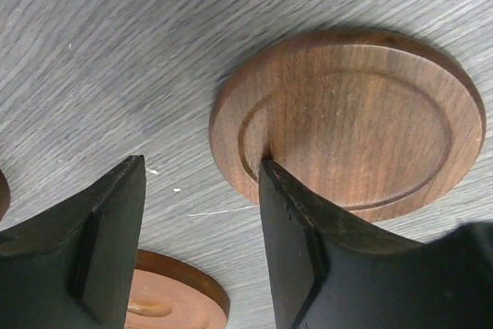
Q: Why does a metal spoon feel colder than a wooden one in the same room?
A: Metal conducts heat away from your hand faster than wood does, so it feels colder.
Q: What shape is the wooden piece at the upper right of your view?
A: Oval with rounded edges
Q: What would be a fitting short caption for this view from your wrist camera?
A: Gripper above wooden pieces
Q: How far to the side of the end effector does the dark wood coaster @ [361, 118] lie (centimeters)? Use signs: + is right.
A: 5.1
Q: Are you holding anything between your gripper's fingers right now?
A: No, your fingers are open with nothing held between them.
